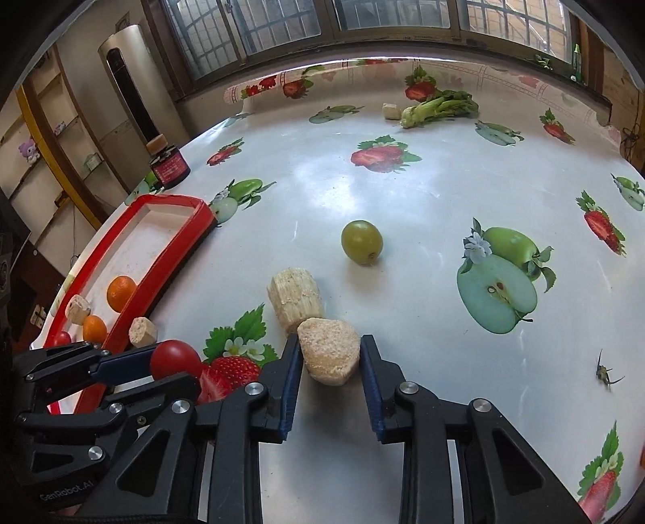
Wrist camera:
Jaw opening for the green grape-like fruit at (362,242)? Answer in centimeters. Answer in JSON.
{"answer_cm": 2.8}
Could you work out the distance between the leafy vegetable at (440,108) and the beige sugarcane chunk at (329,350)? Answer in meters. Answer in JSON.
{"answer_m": 0.356}
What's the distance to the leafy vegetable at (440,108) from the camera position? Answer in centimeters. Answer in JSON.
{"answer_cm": 26.8}
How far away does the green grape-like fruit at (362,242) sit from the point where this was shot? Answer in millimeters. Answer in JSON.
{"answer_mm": 147}
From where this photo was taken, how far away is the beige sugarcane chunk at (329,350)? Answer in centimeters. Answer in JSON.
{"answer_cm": 10.5}
